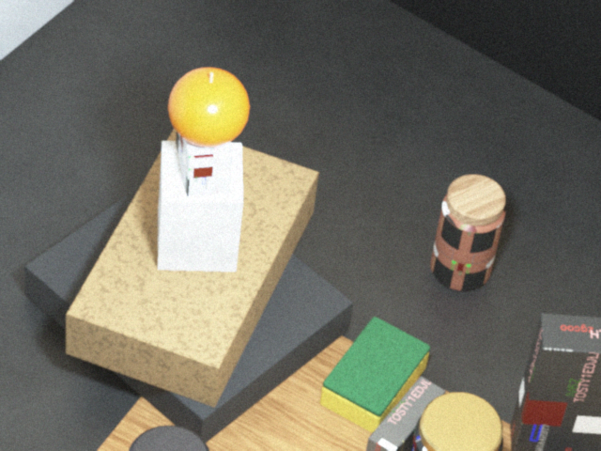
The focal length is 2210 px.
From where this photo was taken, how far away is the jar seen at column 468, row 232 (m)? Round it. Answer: 2.1 m.
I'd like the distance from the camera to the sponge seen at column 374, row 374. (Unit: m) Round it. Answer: 2.1 m.
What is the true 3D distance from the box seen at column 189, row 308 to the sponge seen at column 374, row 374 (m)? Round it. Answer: 0.2 m.
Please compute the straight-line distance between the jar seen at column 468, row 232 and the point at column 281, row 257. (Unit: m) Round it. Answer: 0.2 m.
